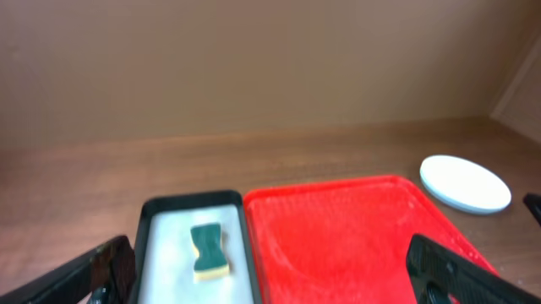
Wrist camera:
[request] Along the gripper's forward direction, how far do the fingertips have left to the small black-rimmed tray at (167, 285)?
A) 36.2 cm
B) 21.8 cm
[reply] B
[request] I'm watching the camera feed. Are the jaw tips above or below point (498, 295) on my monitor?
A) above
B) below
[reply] A
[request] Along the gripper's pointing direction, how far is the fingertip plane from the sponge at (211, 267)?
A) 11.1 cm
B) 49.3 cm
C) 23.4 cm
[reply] C
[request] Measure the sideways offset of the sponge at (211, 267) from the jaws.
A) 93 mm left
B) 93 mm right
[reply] A
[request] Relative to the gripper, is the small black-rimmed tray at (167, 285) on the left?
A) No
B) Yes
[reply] B
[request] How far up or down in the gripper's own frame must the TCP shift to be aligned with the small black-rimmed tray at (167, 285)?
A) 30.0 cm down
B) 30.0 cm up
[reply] A
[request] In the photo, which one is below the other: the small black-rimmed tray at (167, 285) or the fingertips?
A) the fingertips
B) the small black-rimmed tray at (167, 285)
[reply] B
